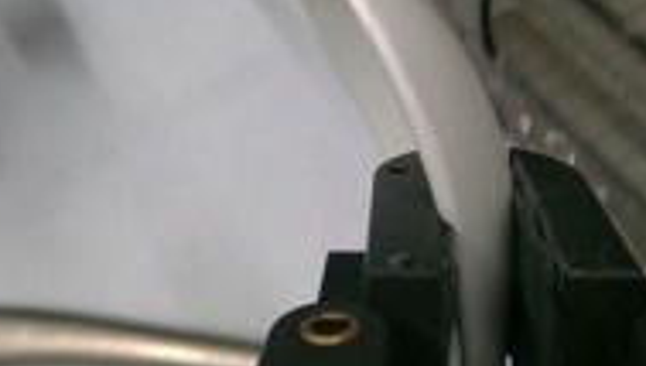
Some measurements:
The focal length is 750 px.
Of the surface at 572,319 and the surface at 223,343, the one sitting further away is the surface at 223,343.
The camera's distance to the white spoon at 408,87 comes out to 9.5 cm.
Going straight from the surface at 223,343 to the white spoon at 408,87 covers 12.5 cm.
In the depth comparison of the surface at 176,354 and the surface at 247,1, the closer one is the surface at 176,354.
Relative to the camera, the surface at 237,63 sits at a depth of 25.8 cm.
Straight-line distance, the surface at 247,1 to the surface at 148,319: 12.2 cm.
